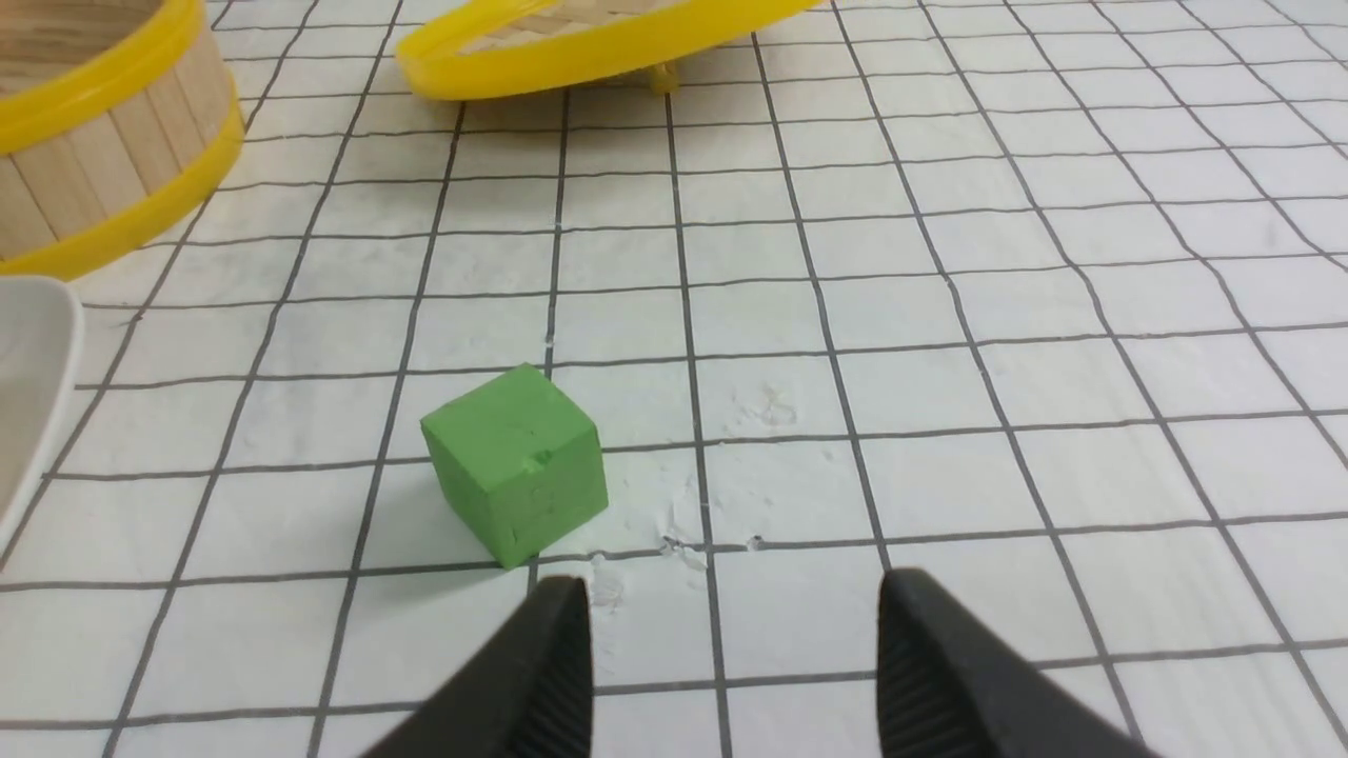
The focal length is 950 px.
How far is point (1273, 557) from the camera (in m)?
0.255
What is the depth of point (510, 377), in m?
0.259
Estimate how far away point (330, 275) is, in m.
0.353
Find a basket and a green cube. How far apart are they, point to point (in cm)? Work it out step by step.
Basket: at (104, 159), depth ≈ 34.6 cm
Green cube: at (515, 463), depth ≈ 23.8 cm
Gap in the image plane ≈ 19.7 cm
Depth gap = 34.6 - 23.8 = 10.8 cm
Straight-line distance = √(gap in the image plane² + depth gap²) = √(19.7² + 10.8²) = 22.5 cm
